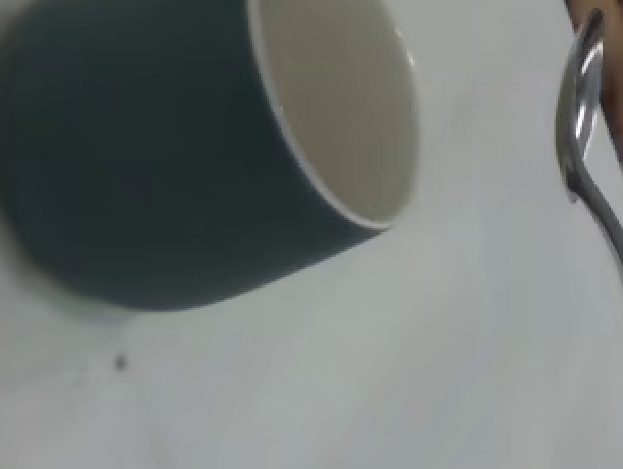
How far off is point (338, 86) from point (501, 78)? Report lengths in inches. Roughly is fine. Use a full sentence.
The 3D distance between point (501, 78) and point (338, 86) comes to 14 in.
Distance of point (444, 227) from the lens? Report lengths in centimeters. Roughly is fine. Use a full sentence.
From where the picture was taken, point (444, 227) is about 56 cm away.
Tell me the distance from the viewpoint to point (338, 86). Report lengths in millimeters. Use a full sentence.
The z-distance from the camera to point (338, 86) is 327 mm.
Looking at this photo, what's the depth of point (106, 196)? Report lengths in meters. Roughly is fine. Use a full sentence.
Point (106, 196) lies at roughly 0.30 m from the camera.
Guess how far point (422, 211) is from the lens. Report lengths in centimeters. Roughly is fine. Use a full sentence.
Point (422, 211) lies at roughly 54 cm from the camera.
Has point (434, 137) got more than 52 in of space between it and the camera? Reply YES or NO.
NO
